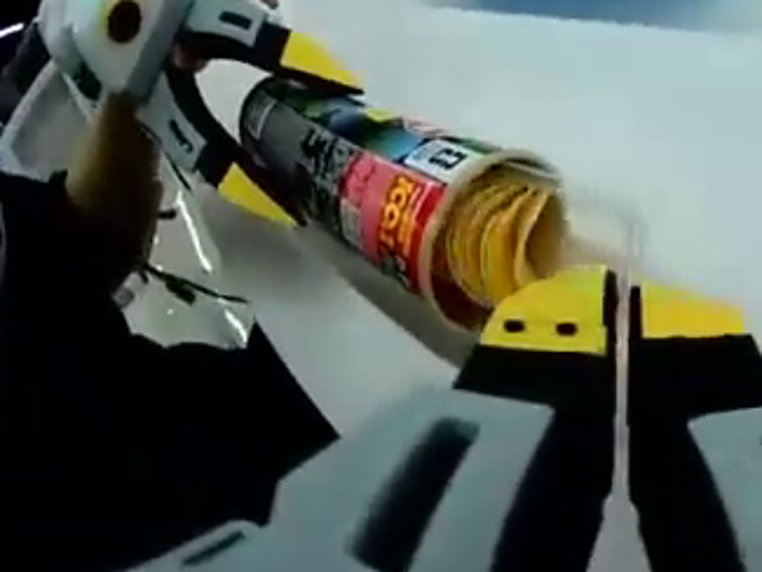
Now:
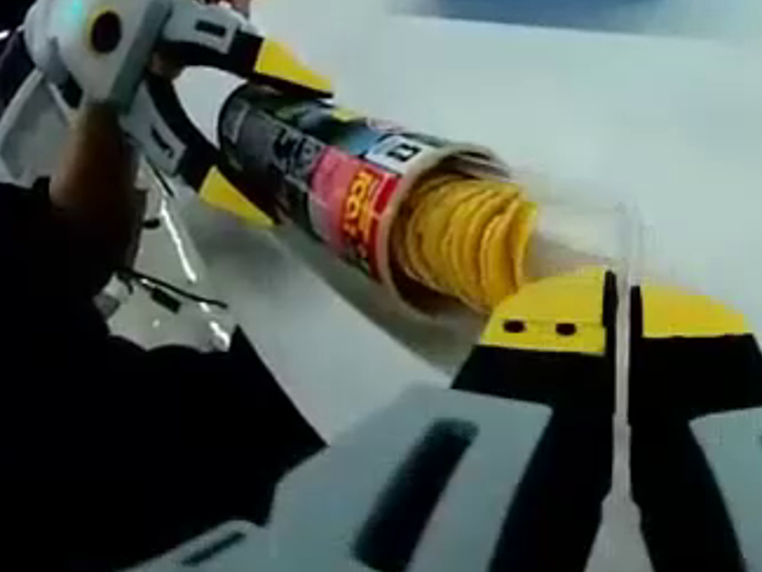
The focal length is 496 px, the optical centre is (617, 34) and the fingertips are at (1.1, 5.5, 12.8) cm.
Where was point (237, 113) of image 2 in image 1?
[262, 108]
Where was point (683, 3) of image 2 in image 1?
out of view
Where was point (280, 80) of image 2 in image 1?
[307, 75]
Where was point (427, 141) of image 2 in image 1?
[473, 147]
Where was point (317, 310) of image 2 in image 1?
[339, 310]
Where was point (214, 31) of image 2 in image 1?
[239, 23]
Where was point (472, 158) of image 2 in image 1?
[520, 165]
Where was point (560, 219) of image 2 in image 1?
[597, 219]
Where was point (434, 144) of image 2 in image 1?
[481, 150]
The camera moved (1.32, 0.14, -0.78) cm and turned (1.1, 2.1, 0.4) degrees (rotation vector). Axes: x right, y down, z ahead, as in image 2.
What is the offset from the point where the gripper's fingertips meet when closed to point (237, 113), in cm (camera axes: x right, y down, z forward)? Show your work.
In image 1: (262, 108)
Lens distortion: too large to triangulate
Estimated depth ≈ 21.5 cm
Right of the camera ≈ -21.3 cm
Down from the camera ≈ 4.4 cm
From the fingertips = (right, down, depth) - fingertips = (-21.3, 4.4, 21.5) - (1.1, 5.5, 12.8) = (-22.4, -1.1, 8.7) cm
Is that point where the fingertips would close? no
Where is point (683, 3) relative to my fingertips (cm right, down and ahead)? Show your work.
In image 1: out of view, so can't triangulate
Estimated depth ≈ 26.0 cm
Right of the camera = (x - centre x) * depth / focal length = (683 - 617) * 26.0 / 496 = 3.5 cm
Down from the camera = (y - centre y) * depth / focal length = (3 - 34) * 26.0 / 496 = -1.6 cm
From the fingertips = (right, down, depth) - fingertips = (3.5, -1.6, 26.0) - (1.1, 5.5, 12.8) = (2.4, -7.1, 13.2) cm
Is that point where the fingertips would close? no
